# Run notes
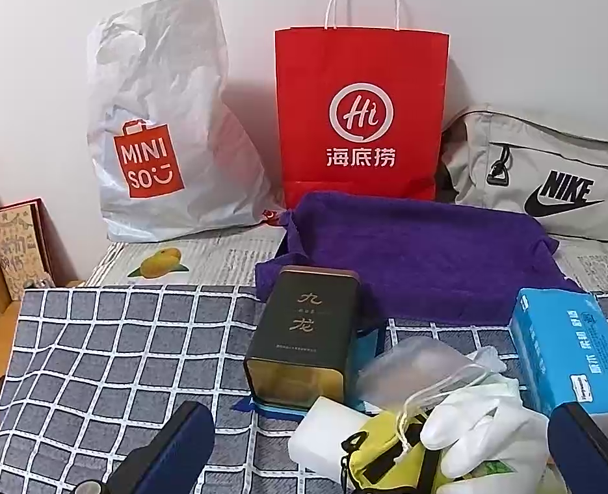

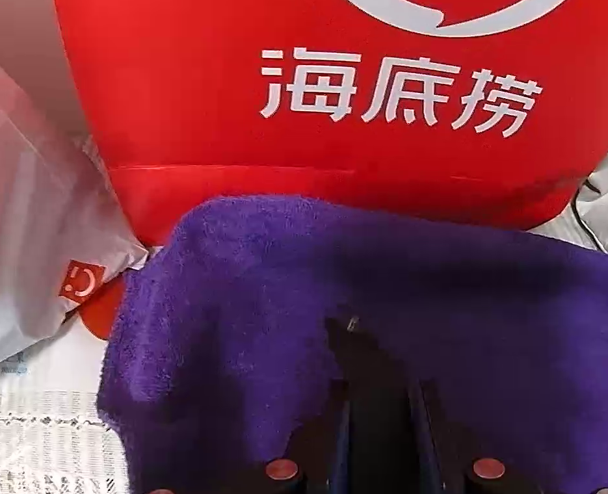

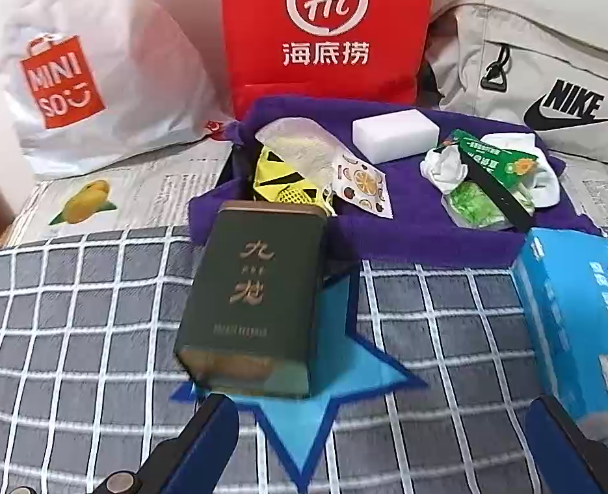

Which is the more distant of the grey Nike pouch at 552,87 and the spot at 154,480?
the grey Nike pouch at 552,87

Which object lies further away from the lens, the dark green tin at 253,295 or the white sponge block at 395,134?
the white sponge block

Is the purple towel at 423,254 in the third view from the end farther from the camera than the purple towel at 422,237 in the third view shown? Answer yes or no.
yes

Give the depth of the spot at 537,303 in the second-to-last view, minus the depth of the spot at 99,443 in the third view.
-5.4cm

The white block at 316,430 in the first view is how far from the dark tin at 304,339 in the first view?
7.1cm

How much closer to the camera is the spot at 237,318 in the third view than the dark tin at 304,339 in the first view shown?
8.2cm

